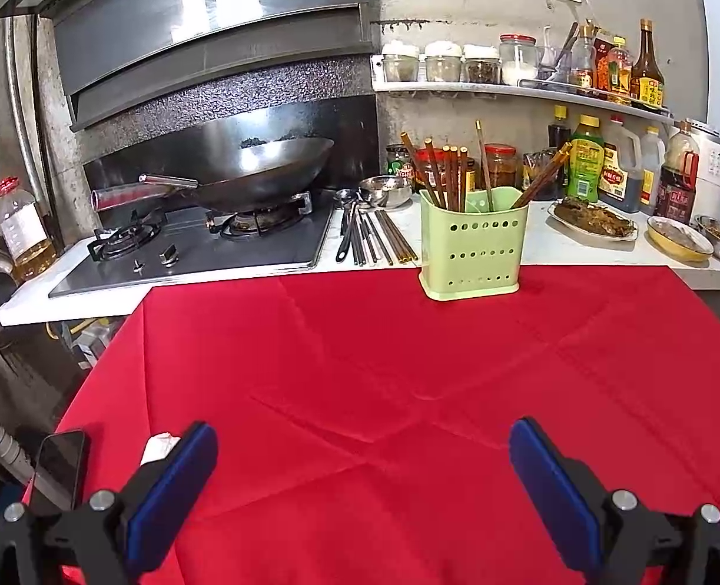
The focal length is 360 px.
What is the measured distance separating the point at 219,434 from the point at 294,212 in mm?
548

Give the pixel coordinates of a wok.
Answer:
(258, 169)

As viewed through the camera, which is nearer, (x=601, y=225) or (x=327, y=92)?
(x=601, y=225)

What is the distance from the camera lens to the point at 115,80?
727 millimetres

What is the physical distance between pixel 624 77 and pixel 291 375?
39.69 inches

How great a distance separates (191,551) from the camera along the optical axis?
0.724ft

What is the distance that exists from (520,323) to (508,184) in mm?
537

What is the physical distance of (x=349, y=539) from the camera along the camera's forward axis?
234mm

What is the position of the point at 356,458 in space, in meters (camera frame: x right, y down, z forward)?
(-0.003, 0.147, 0.301)

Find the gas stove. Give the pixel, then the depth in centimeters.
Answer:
(199, 246), 72.7 centimeters

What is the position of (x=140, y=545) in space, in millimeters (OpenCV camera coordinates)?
(-49, 54, 54)

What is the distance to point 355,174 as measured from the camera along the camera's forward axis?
93.0 cm

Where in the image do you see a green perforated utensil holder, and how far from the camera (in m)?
[473, 249], 0.456 m

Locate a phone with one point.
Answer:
[60,461]

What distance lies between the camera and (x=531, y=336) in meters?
0.414

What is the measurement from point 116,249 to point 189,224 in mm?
207

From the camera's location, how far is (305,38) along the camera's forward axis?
0.707 metres

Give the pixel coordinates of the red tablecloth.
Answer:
[364,399]

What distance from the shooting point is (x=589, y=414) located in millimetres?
304

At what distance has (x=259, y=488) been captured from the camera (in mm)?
278

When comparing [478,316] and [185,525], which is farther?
[478,316]

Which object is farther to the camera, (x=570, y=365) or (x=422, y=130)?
(x=422, y=130)
